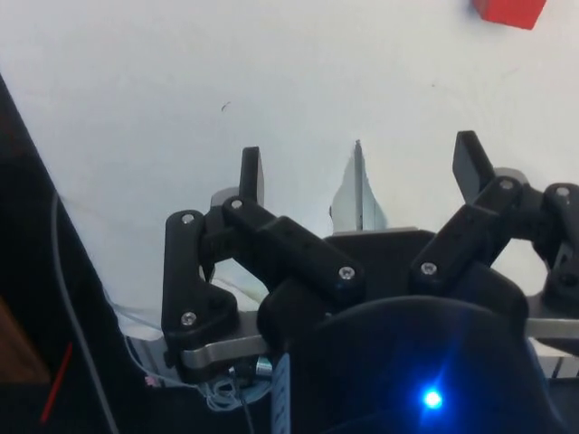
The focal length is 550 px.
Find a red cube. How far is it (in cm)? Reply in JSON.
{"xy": [521, 15], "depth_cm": 48.5}
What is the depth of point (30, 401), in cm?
104.9
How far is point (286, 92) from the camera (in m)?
0.599
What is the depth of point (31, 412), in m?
1.034
